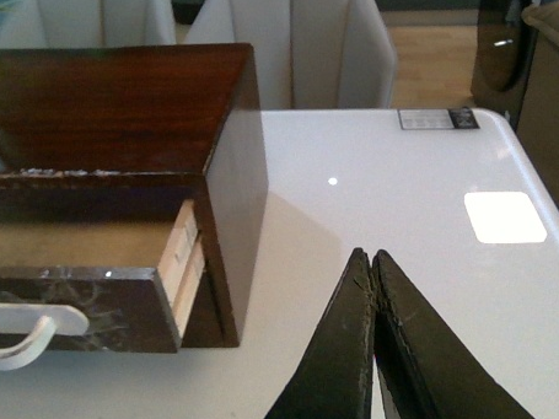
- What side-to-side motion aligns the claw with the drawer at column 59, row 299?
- left: 17.3 centimeters
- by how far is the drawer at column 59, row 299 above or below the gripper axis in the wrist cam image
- down: 15.6 centimeters
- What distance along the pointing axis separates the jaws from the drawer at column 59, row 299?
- ~13.7 centimeters
